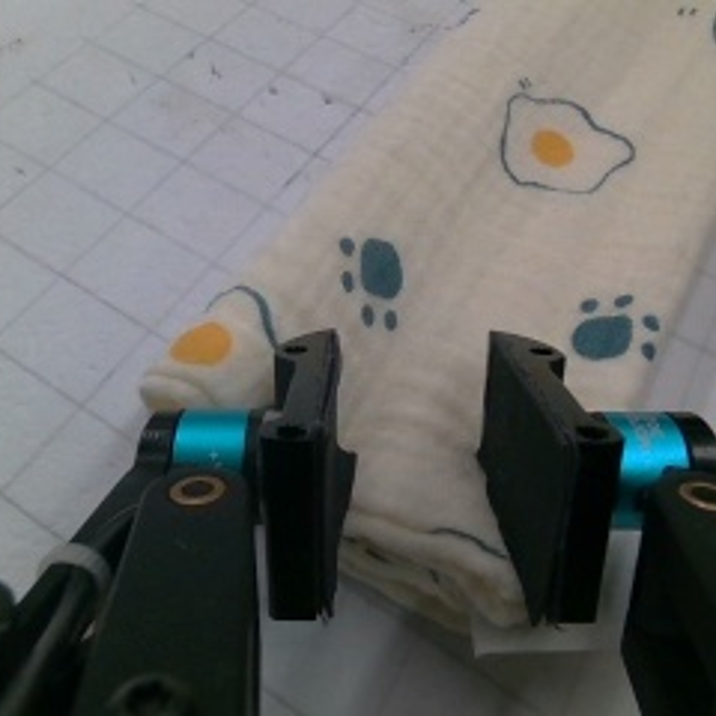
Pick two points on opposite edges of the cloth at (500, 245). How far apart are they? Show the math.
True size ≈ 7.0 cm
Edge pixels: (341, 164), (667, 331)
Size in the image = √((667 - 341)² + (331 - 164)²) = 366 px
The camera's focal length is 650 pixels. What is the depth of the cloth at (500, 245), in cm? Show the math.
Depth = focal length × true size / size in the image = 650 × 7.0 / 366 = 12.4 cm
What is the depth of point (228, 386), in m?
0.097
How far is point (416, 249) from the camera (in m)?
0.124
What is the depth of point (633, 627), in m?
0.070
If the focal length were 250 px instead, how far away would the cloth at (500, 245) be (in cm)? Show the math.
Depth = focal length × true size / size in the image = 250 × 7.0 / 366 = 4.8 cm
